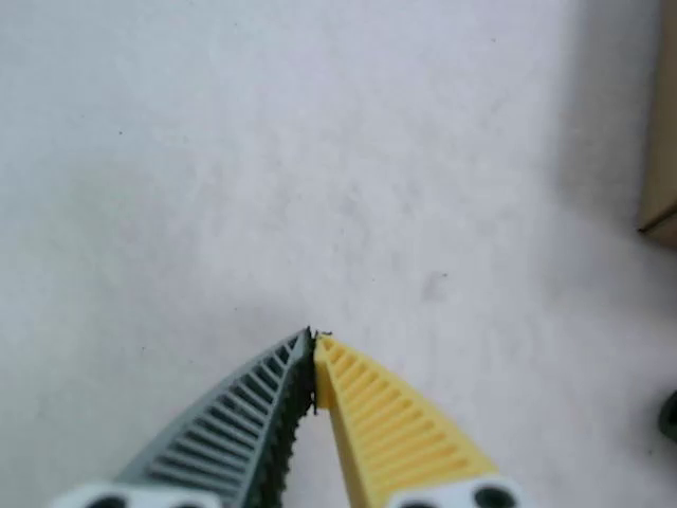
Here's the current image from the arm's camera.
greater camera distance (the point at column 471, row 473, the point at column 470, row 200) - the point at column 470, row 200
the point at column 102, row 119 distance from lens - 7.5 in
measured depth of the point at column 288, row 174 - 6.9 in
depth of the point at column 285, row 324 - 6.1 in
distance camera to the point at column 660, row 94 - 6.6 in
